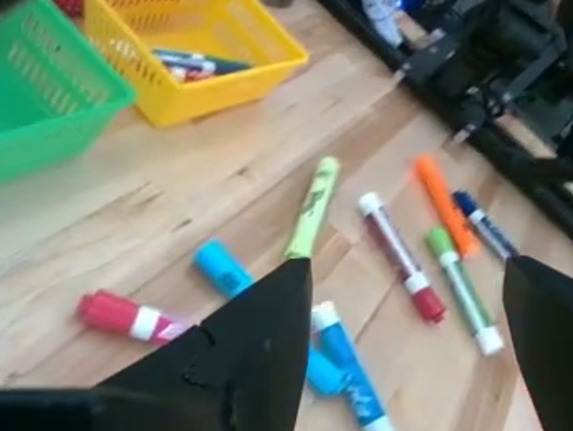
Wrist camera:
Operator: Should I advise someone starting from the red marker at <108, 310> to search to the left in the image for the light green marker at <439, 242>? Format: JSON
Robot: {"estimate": "no"}
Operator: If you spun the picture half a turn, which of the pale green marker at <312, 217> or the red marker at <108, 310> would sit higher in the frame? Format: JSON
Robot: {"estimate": "the red marker"}
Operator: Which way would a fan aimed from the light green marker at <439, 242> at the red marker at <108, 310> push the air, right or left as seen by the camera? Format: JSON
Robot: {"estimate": "left"}
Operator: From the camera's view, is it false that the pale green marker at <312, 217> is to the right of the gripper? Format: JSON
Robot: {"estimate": "yes"}
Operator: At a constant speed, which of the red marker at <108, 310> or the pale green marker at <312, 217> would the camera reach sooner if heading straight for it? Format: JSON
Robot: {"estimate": "the red marker"}
